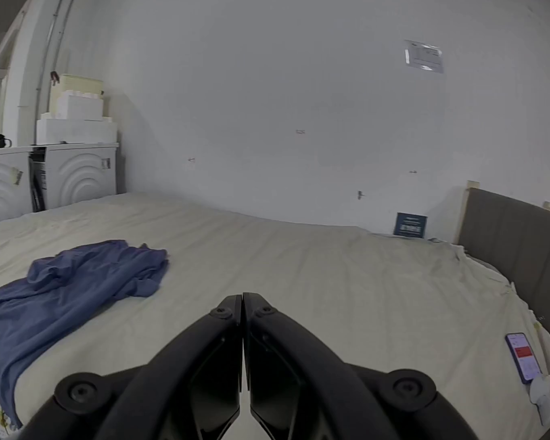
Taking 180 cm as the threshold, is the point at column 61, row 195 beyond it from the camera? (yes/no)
No.
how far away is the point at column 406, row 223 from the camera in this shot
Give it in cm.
110.4 cm.
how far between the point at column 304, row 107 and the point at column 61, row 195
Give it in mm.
1456 mm.
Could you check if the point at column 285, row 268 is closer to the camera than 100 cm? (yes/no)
Yes.
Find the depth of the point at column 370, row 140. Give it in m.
1.051 m.
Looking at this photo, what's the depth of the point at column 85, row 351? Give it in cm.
26.2 cm.
